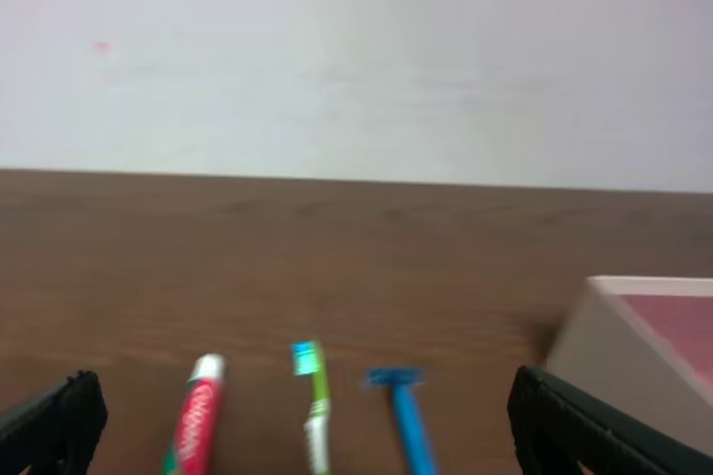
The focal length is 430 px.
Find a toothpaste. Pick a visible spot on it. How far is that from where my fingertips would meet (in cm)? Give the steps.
Where the fingertips would meet: pixel (292, 389), depth ~ 9.5 cm
Toothpaste: pixel (194, 422), depth ~ 25.3 cm
Ahead = object depth - fingertip depth = 25.3 - 9.5 = 15.8 cm
Right of the fingertips ~ -5.9 cm
Down from the fingertips ~ 7.6 cm
Straight-line distance = sqrt(ahead**2 + right**2 + down**2) = sqrt(15.8**2 + (-5.9)**2 + 7.6**2) = 18.5 cm
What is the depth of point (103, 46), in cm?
50.9
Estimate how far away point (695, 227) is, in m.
0.56
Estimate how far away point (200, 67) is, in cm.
52.9
